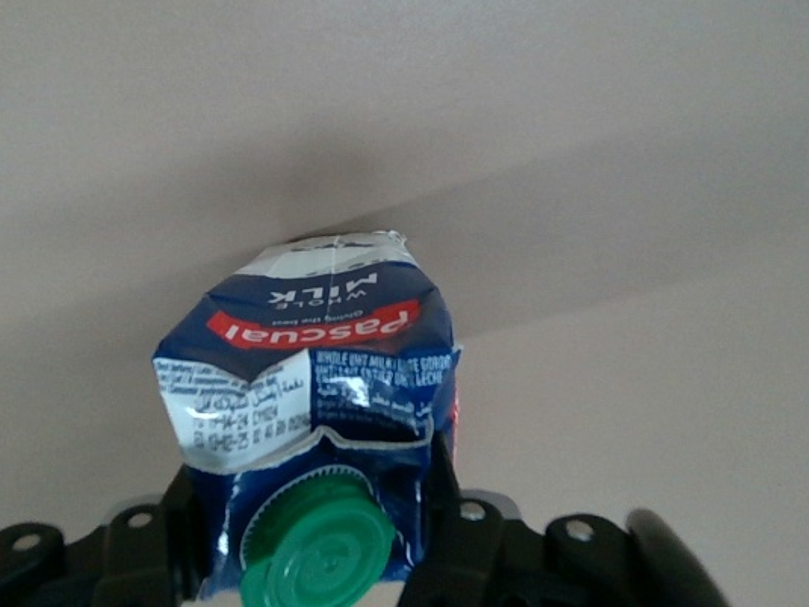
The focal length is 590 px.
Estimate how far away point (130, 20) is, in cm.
28.4
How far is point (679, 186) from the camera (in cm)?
30.6
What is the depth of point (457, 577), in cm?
9.0
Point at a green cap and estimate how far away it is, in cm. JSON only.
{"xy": [316, 547], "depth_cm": 12.1}
